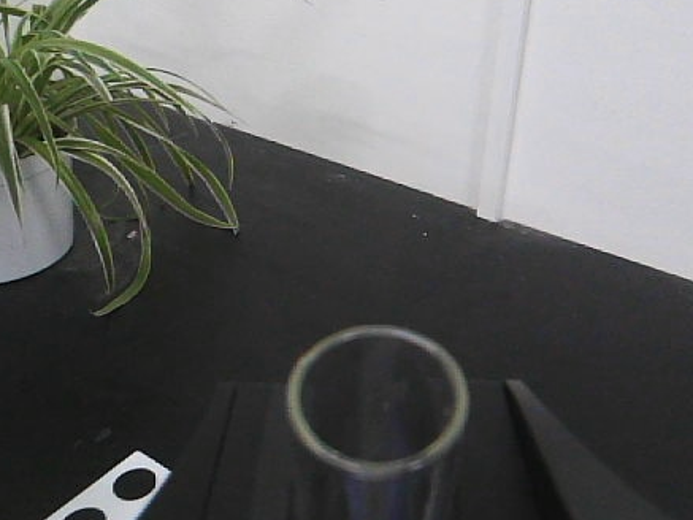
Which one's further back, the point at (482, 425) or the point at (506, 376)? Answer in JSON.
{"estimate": "point at (506, 376)"}
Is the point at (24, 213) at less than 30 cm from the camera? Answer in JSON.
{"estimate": false}
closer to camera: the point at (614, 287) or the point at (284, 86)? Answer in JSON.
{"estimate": "point at (614, 287)"}
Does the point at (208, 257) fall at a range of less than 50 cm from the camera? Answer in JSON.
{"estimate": false}
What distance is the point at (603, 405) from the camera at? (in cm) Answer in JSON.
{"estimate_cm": 64.2}
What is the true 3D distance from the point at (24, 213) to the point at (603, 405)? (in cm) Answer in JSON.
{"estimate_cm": 54.0}
